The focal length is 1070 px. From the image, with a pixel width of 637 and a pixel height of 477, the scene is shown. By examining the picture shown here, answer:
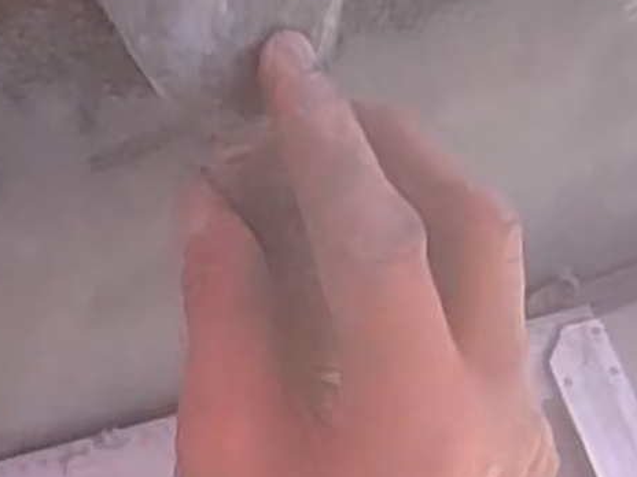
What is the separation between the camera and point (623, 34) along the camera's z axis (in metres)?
0.383

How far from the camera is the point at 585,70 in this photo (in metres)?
0.396

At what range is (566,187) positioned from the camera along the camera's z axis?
19.42 inches

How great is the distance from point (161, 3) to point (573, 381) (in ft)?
1.206

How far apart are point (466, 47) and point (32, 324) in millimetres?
182

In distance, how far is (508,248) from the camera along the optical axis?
0.254 meters

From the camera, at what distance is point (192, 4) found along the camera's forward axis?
230 mm

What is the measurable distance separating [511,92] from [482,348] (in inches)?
6.18

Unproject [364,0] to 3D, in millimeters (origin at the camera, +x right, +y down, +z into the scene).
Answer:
(12, -66, 301)

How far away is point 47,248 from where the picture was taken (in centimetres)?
34.6

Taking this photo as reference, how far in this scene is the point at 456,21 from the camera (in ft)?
1.080

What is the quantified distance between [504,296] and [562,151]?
213mm

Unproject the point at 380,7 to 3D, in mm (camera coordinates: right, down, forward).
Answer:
(17, -66, 308)

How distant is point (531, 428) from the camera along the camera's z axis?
10.14 inches

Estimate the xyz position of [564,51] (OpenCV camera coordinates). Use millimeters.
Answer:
(82, -63, 376)

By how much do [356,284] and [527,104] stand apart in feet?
0.609

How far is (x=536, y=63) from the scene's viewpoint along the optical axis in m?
0.375
